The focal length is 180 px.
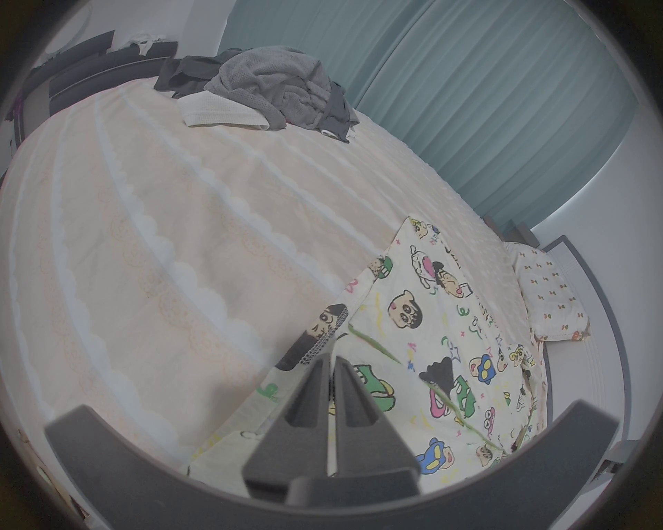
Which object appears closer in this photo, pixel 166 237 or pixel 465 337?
pixel 166 237

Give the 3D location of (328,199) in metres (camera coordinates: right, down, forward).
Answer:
(-0.002, -0.081, 0.215)

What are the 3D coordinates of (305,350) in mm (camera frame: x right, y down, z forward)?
(-16, 56, 111)

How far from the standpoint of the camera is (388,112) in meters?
0.969

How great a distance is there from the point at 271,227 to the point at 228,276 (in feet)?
0.196

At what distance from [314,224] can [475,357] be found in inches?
10.63

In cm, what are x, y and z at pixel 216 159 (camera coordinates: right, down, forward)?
(-13.0, -12.1, 16.5)

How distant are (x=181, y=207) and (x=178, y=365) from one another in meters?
0.123

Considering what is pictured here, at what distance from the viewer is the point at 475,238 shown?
1.679 ft

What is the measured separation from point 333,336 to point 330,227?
112 mm

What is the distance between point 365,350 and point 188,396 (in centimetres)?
11.9

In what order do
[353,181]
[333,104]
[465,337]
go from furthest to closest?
[333,104] > [353,181] > [465,337]

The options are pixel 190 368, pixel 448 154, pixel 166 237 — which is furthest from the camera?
pixel 448 154

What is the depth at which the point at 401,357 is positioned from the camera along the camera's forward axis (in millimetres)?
133

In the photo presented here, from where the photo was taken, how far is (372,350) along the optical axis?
0.417ft

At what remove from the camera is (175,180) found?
0.128 m

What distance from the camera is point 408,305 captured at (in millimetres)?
172

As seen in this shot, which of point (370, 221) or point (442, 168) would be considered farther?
point (442, 168)

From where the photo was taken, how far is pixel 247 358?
95 millimetres

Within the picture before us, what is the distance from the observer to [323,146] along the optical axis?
30.8 cm

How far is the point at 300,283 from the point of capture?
139mm

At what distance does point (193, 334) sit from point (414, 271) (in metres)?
0.219

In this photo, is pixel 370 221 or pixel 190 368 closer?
pixel 190 368
